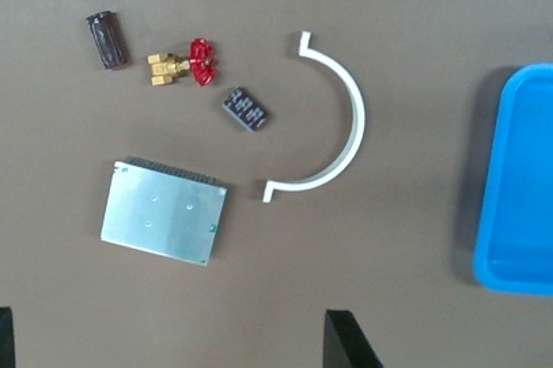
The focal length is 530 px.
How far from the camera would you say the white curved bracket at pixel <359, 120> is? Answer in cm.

58.5 centimetres

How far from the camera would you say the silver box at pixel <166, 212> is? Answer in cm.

60.7 centimetres

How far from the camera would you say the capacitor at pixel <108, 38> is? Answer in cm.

58.7 centimetres

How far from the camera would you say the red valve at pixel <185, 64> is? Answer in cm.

58.8 centimetres

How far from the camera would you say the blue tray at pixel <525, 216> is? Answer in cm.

61.5 centimetres

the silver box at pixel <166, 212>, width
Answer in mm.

133 millimetres

